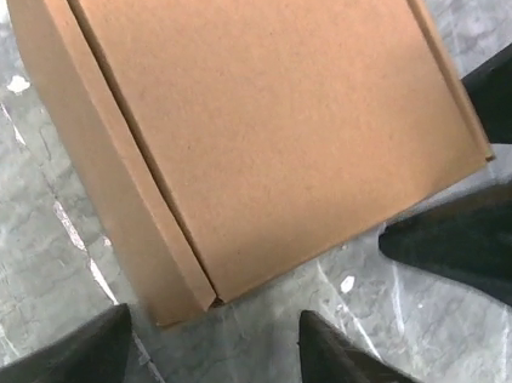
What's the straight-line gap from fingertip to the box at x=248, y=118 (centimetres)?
6.3 centimetres
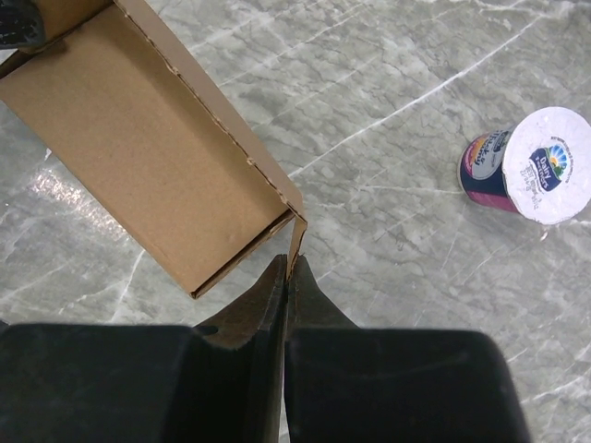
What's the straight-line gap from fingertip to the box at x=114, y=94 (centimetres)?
9.3 centimetres
